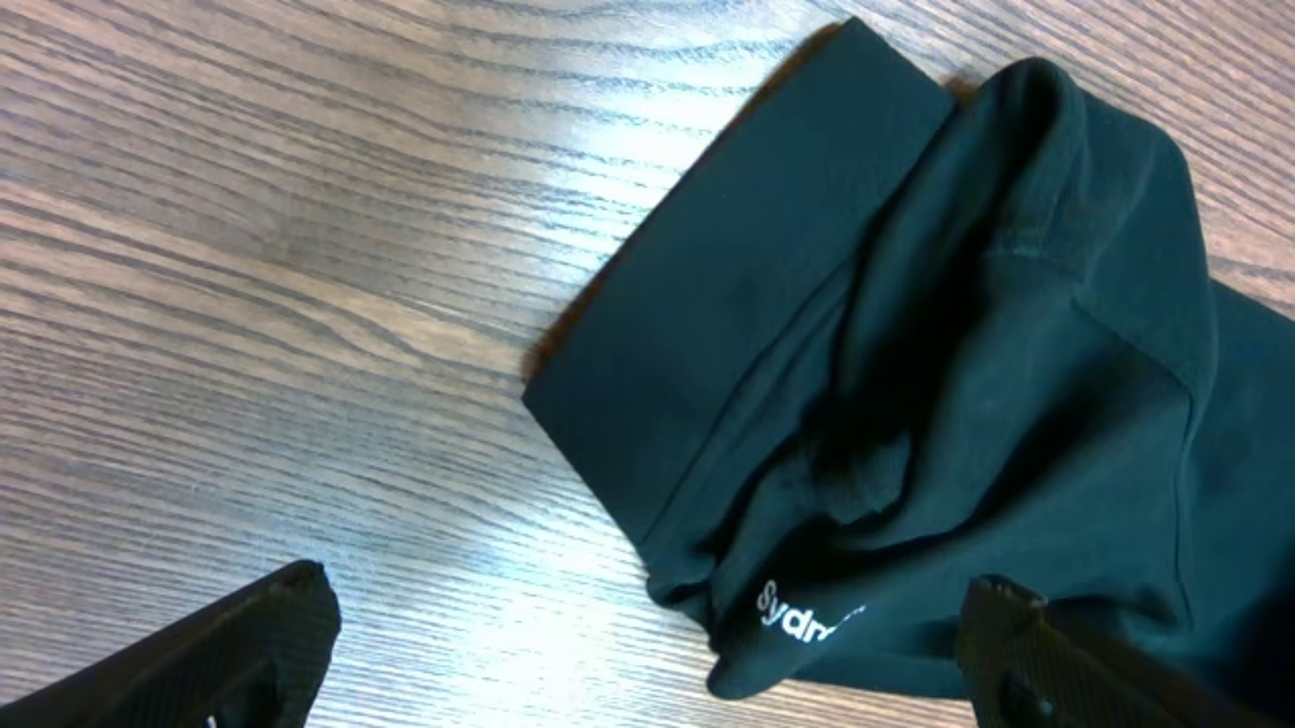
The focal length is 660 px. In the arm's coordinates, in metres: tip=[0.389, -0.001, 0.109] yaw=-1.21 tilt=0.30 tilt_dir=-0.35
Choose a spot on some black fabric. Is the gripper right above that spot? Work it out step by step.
Black fabric: at (911, 381)
Where the gripper would land: (577, 399)
Gap right in the image ≈ 0.094 m
Gap up in the image ≈ 0.007 m
Image right, in the arm's axes = (cos(yaw), sin(yaw)) = (cos(-1.21), sin(-1.21)) = (0.353, -0.936)
Image up, in the arm's axes = (-sin(yaw), cos(yaw)) = (0.936, 0.353)
Move = gap right · image right + gap up · image up = 0.094 · (0.353, -0.936) + 0.007 · (0.936, 0.353) = (0.040, -0.086) m
Target = tip + move = (0.389, -0.001) + (0.040, -0.086) = (0.429, -0.087) m
Distance to move = √(0.040² + (-0.086)²) = 0.095 m
Lined up (within 0.02 m)? 0.095 ≥ 0.02, so no
